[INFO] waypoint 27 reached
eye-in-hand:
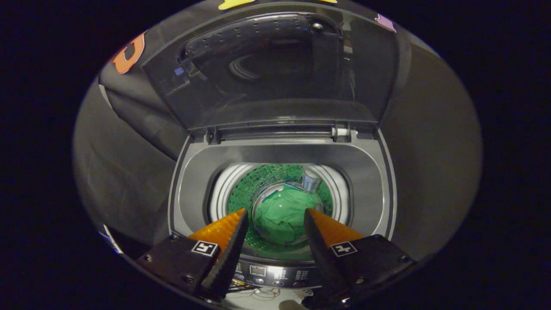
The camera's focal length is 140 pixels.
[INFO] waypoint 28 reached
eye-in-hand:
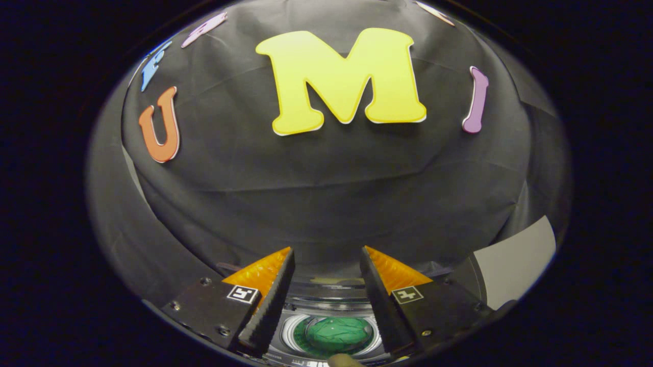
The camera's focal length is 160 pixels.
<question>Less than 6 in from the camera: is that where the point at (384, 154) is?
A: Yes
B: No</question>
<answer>B: No</answer>
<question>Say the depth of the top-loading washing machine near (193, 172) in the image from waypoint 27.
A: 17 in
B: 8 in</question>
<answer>B: 8 in</answer>
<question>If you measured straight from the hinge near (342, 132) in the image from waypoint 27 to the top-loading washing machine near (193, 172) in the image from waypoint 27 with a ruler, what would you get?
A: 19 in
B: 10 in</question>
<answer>B: 10 in</answer>
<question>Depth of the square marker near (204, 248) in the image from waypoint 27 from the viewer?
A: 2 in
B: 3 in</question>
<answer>A: 2 in</answer>
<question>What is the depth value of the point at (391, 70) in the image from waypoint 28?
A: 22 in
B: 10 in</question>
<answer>B: 10 in</answer>
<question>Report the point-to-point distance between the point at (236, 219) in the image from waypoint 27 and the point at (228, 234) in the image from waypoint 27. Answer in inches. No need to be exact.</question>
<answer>1 in</answer>
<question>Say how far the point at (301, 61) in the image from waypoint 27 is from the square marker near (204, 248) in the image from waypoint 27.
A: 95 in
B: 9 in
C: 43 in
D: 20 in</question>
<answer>B: 9 in</answer>
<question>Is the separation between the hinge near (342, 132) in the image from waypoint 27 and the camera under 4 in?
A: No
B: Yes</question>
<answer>A: No</answer>
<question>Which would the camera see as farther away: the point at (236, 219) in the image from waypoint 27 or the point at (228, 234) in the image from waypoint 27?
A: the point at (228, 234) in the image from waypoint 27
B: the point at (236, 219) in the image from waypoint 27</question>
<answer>B: the point at (236, 219) in the image from waypoint 27</answer>
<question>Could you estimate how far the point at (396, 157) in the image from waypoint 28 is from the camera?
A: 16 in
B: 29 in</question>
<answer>A: 16 in</answer>
